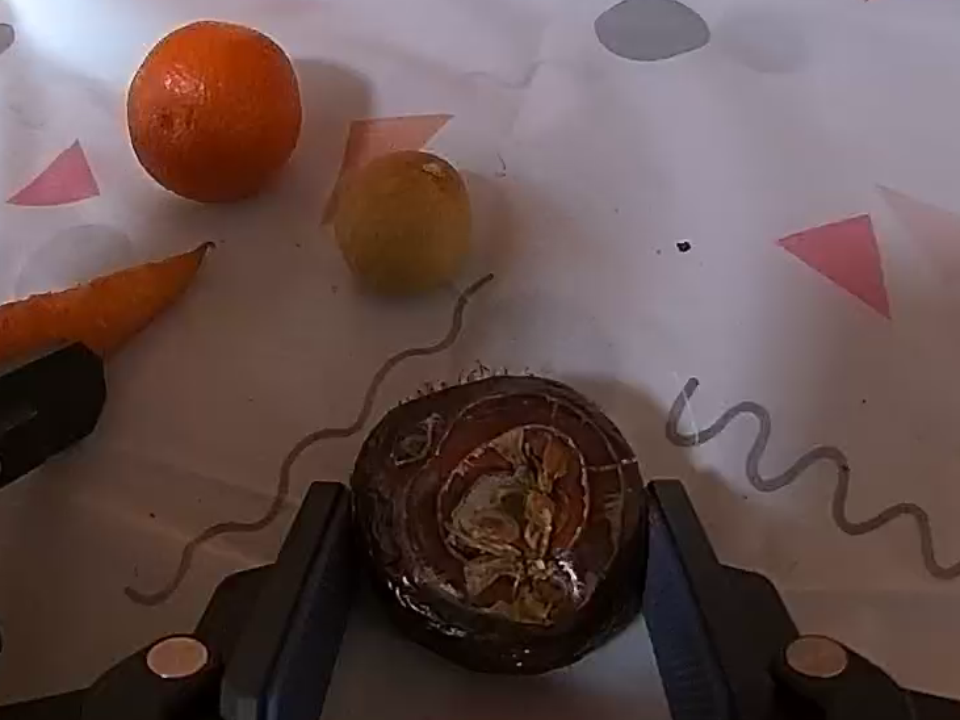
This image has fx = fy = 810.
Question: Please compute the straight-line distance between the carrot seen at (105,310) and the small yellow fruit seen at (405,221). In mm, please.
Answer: About 61 mm apart.

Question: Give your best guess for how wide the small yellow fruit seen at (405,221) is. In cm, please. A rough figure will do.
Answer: About 3 cm, judging by the image.

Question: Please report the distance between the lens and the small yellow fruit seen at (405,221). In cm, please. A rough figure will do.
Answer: It's about 14 cm away.

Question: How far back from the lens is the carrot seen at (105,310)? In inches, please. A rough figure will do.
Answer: Approximately 6 in.

